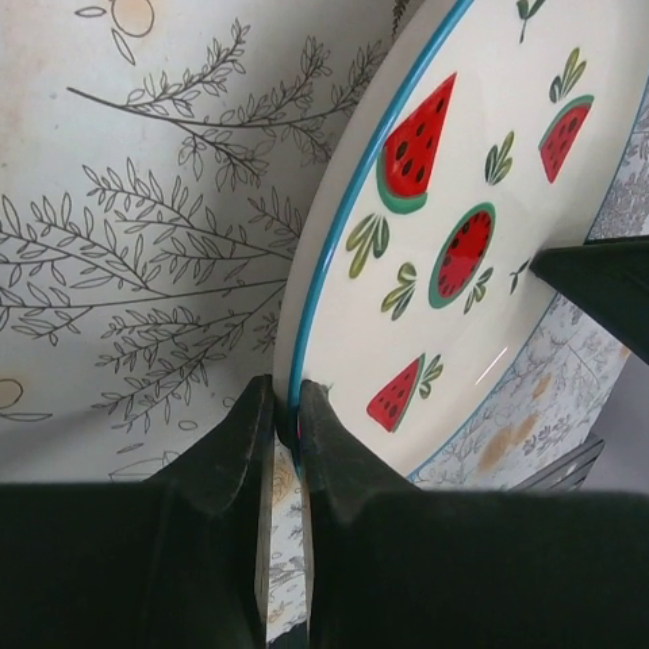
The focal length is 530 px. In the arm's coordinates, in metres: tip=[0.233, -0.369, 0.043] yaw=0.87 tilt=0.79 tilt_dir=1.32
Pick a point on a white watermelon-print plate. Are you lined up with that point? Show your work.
White watermelon-print plate: pixel (477, 158)
Spot straight below the gripper: (234, 356)
Gap right in the image ≈ 0.101 m
Gap up in the image ≈ 0.046 m
Image right, in the arm's axes = (cos(yaw), sin(yaw)) = (cos(0.87), sin(0.87)) = (0.645, 0.764)
Image up, in the arm's axes = (-sin(yaw), cos(yaw)) = (-0.764, 0.645)
Move = gap right × image right + gap up × image up = 0.101 × (0.645, 0.764) + 0.046 × (-0.764, 0.645) = (0.030, 0.107) m
Goal = tip + move = (0.233, -0.369) + (0.030, 0.107) = (0.263, -0.262) m
Distance to move = √(0.030² + 0.107²) = 0.111 m
Lined up (within 0.02 m)? 0.111 ≥ 0.02, so no
